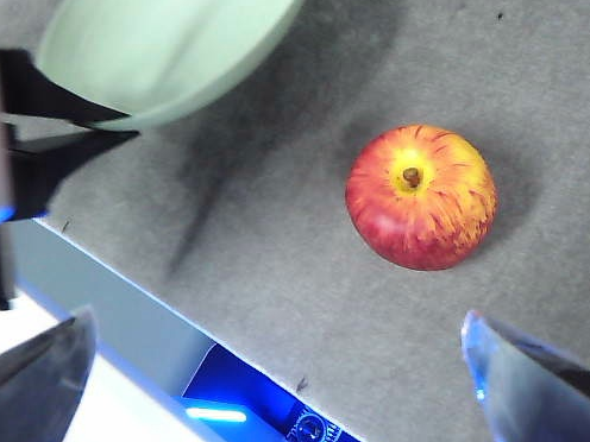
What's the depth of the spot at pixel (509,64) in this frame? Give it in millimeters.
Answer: 318 mm
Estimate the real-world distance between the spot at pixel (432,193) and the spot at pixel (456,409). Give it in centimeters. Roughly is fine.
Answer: 12 cm
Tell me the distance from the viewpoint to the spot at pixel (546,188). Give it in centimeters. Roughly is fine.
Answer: 29 cm
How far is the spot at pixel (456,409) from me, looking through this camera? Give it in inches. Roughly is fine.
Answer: 11 in
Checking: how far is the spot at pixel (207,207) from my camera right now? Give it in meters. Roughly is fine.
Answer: 0.37 m
